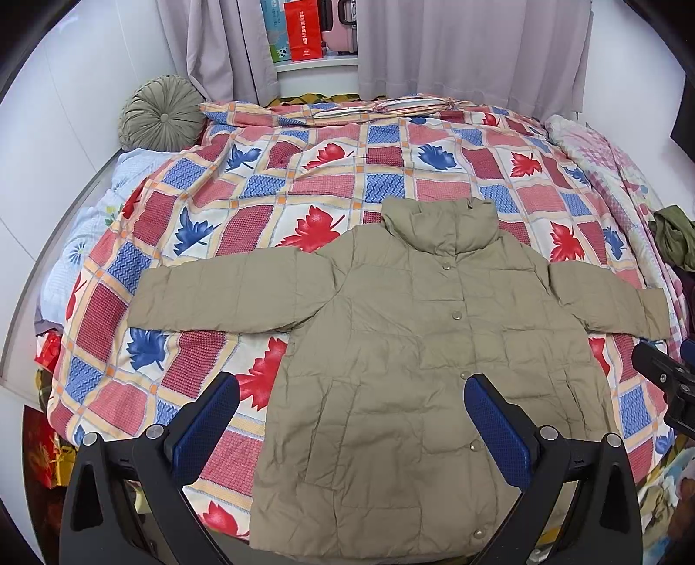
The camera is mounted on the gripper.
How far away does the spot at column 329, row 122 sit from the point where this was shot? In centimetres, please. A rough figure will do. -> It's 76 centimetres away.
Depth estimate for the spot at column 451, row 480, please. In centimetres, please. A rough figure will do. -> Depth: 24 centimetres.
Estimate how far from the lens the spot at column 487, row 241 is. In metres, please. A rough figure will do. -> It's 0.47 metres away.
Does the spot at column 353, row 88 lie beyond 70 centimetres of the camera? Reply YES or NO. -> YES
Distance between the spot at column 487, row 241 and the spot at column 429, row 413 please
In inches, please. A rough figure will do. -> I get 13 inches.
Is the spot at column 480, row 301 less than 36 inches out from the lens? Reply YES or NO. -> YES
